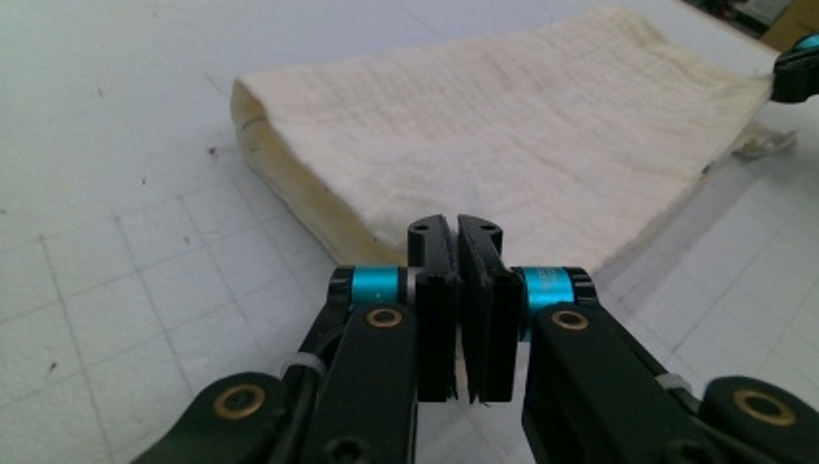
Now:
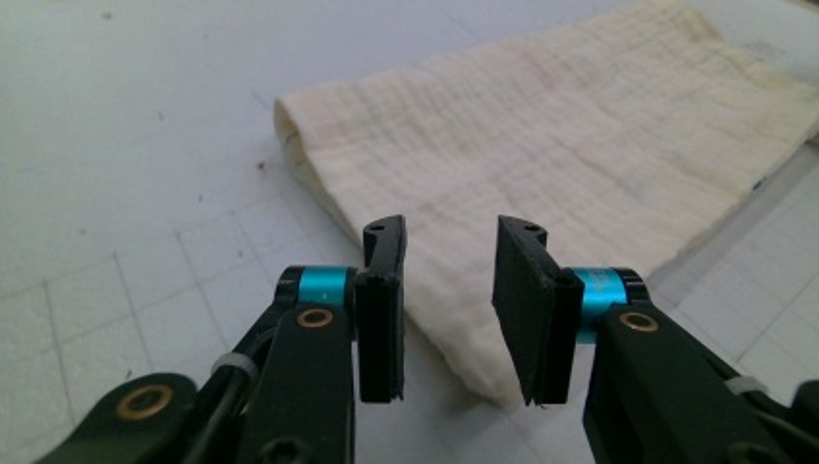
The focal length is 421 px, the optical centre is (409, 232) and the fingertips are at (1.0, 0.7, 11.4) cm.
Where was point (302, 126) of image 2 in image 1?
[268, 105]
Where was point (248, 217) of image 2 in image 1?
[196, 203]
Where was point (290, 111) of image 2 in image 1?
[254, 89]
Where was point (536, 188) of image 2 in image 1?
[500, 176]
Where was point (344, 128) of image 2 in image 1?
[312, 109]
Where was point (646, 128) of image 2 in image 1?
[596, 133]
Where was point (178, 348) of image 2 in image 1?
[112, 339]
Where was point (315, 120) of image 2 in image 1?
[281, 99]
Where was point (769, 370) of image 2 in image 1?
[701, 361]
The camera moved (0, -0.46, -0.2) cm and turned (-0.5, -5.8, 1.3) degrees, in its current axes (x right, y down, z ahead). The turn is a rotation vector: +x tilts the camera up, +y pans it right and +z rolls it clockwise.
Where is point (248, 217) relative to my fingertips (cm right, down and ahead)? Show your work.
Match in image 1: (196, 203)
Lens distortion: small
Without the rotation = (196, 203) rotated by (0.5, 5.8, -1.3) degrees = (246, 205)
Parallax in y = 205 - 217 = -12 px
Pixels from centre = 205 - 232 = -27 px
Depth = (focal length * move down - pixels from centre * move ahead) / parallax = (421 * (-0.46) - (-27) * (-0.2)) / (-12) = (-193.66 - 5.4) / (-12) = -199.06 / (-12) = 16.6 cm
Right of the camera = (x - centre x) * depth / focal length = (248 - 409) * 16.6 / 421 = -6.3 cm
Down from the camera = (y - centre y) * depth / focal length = (217 - 232) * 16.6 / 421 = -0.6 cm
Offset = (right, down, depth) - fingertips = (-6.3, -0.6, 16.6) - (1.0, 0.7, 11.4) = (-7.3, -1.3, 5.2) cm
Would closing now pinch that exact spot? no
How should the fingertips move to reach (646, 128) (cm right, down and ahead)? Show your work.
Match in image 1: (596, 133)
Lens distortion: small
Without the rotation = (596, 133) rotated by (0.5, 5.8, -1.3) degrees = (648, 119)
Parallax in y = 119 - 128 = -9 px, too small to triangulate
Estimated depth ~ 22.2 cm
Right of the camera = (x - centre x) * depth / focal length = (646 - 409) * 22.2 / 421 = 12.5 cm
Down from the camera = (y - centre y) * depth / focal length = (128 - 232) * 22.2 / 421 = -5.5 cm
Offset = (right, down, depth) - fingertips = (12.5, -5.5, 22.2) - (1.0, 0.7, 11.4) = (11.5, -6.2, 10.8) cm
Would closing now pinch that exact spot? no
